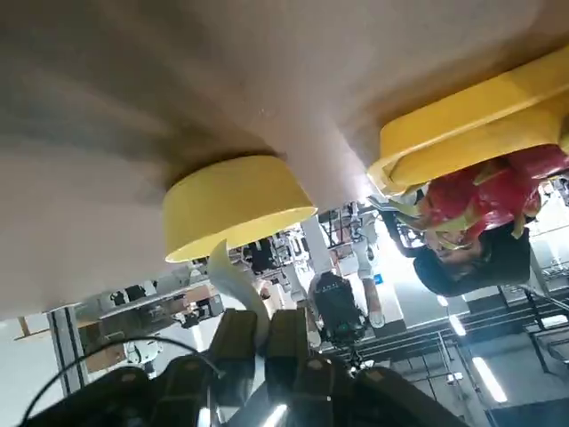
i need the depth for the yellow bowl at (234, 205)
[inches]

8.3in

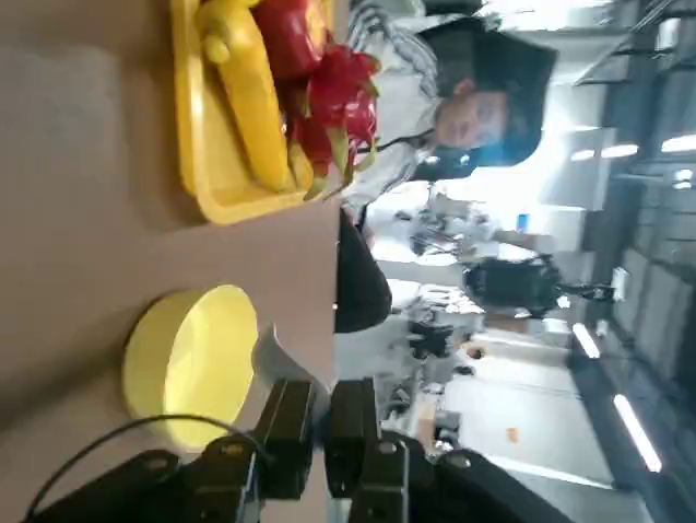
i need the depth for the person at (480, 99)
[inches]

42.4in

